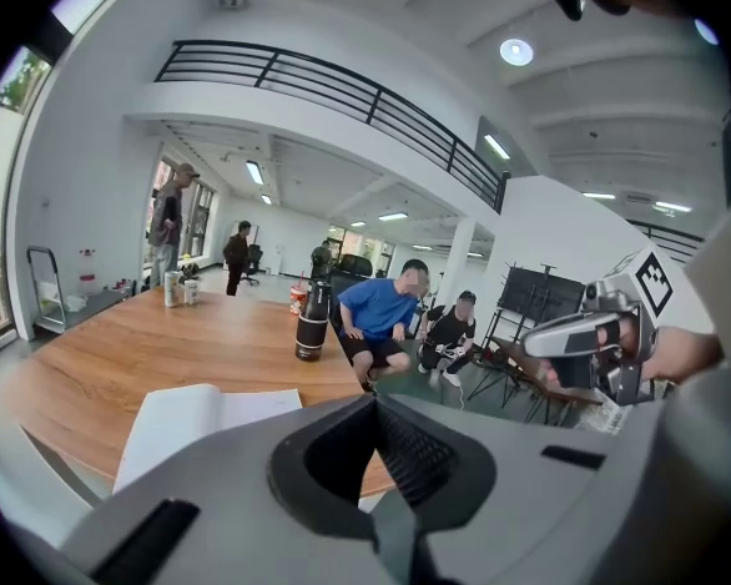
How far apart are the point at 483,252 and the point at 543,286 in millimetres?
3253

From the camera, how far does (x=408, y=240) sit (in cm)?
524.2

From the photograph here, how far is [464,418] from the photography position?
65 millimetres

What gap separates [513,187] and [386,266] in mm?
3771

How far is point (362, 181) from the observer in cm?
333.4

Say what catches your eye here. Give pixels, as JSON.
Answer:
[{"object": "book", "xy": [198, 415]}]

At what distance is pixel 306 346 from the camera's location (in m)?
0.548

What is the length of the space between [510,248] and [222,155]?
5.912 meters

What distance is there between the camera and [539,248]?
2416mm

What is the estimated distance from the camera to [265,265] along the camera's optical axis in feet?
19.069

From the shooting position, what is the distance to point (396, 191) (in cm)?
343.6

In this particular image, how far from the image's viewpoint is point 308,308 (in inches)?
21.19

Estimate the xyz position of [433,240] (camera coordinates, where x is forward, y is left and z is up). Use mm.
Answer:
(5179, -1956, 1530)

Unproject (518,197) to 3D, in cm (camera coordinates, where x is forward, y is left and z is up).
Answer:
(287.4, -297.7, 190.6)

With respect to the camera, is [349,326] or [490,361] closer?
[349,326]

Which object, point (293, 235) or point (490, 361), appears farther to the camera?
point (293, 235)

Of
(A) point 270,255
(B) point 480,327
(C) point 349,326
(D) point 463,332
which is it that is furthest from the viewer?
(A) point 270,255

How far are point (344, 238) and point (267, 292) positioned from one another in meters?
2.544
